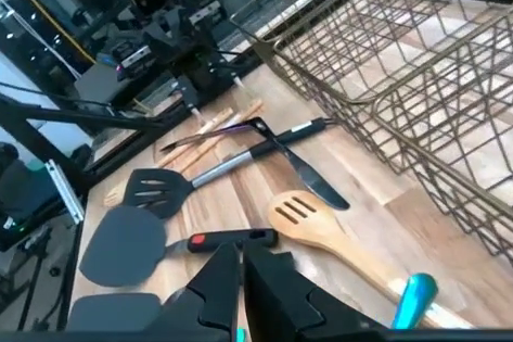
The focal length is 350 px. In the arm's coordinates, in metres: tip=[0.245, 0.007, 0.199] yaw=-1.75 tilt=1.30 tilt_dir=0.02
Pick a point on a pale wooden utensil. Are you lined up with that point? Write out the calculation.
Pale wooden utensil: pixel (302, 217)
Spot straight below the gripper: below the image
Offset right in the image ≈ -0.032 m
Offset up in the image ≈ 0.211 m
Image right, in the arm's axes = (cos(yaw), sin(yaw)) = (cos(-1.75), sin(-1.75)) = (-0.178, -0.984)
Image up, in the arm's axes = (-sin(yaw), cos(yaw)) = (0.984, -0.178)
Move = offset right × image right + offset up × image up = -0.032 × (-0.178, -0.984) + 0.211 × (0.984, -0.178) = (0.213, -0.006) m
New position = tip + move = (0.245, 0.007) + (0.213, -0.006) = (0.458, 0.001) m
Distance to move = √(0.213² + (-0.006)²) = 0.213 m
Lined up (within 0.02 m)? 0.213 ≥ 0.02, so no
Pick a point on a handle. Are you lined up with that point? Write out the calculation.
Handle: pixel (205, 242)
Spot straight below the gripper: below the image
Offset right in the image ≈ -0.148 m
Offset up in the image ≈ 0.218 m
Image right, in the arm's axes = (cos(yaw), sin(yaw)) = (cos(-1.75), sin(-1.75)) = (-0.178, -0.984)
Image up, in the arm's axes = (-sin(yaw), cos(yaw)) = (0.984, -0.178)
Move = offset right × image right + offset up × image up = -0.148 × (-0.178, -0.984) + 0.218 × (0.984, -0.178) = (0.241, 0.107) m
New position = tip + move = (0.245, 0.007) + (0.241, 0.107) = (0.486, 0.114) m
Distance to move = √(0.241² + 0.107²) = 0.264 m
Lined up (within 0.02 m)? 0.264 ≥ 0.02, so no
